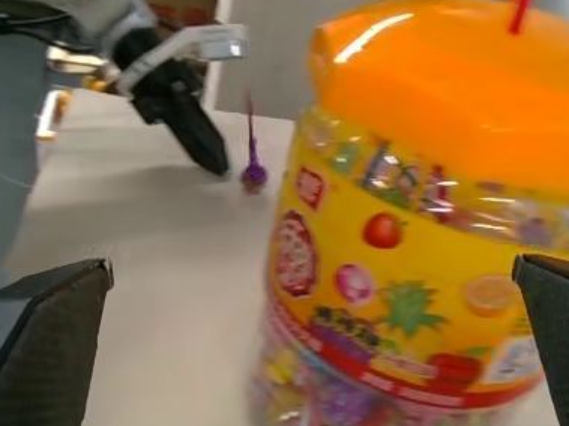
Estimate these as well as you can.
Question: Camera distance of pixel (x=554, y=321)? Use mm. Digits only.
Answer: 91

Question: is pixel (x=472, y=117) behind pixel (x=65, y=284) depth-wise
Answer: yes

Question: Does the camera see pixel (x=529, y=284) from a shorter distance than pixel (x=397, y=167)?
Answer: yes

